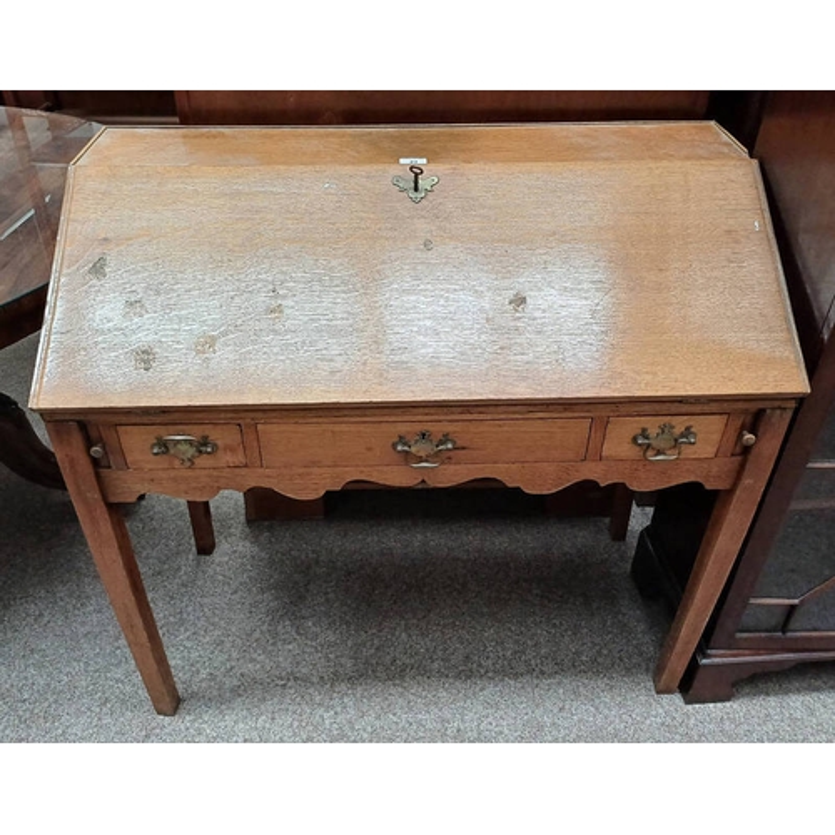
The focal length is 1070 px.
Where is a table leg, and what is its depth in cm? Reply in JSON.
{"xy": [114, 563], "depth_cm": 159.7}
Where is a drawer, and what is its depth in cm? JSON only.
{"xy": [408, 431], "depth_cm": 146.7}
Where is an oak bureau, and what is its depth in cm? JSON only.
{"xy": [411, 323], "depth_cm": 146.0}
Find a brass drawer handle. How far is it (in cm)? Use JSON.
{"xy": [663, 443], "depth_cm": 148.4}
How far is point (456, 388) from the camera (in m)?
1.424
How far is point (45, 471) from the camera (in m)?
2.209
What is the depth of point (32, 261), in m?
1.811
